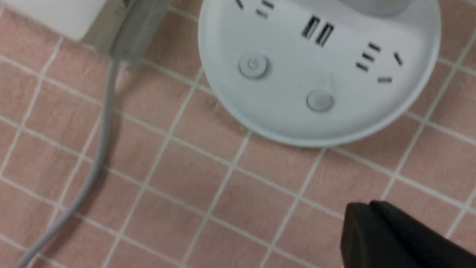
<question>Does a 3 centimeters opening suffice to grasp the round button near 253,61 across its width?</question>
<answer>yes</answer>
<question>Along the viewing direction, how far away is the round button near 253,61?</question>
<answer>about 18.4 centimeters</answer>
